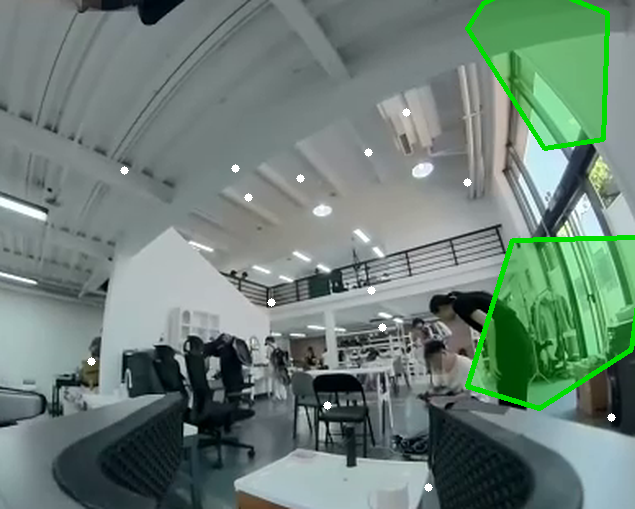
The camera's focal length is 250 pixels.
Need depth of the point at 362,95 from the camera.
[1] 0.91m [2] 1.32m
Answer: [2]
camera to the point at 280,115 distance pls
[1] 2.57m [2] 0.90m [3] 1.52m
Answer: [3]
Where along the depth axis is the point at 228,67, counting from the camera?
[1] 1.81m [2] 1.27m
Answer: [2]
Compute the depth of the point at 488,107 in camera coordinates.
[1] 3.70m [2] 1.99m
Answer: [1]
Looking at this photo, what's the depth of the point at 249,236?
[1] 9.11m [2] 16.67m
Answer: [1]
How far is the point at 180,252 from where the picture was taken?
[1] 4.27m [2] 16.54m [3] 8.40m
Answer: [1]
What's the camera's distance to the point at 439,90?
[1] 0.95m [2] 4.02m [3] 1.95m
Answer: [2]
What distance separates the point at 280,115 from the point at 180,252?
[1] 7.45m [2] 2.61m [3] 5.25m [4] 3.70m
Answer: [4]
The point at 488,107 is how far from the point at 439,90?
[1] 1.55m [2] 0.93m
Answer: [2]
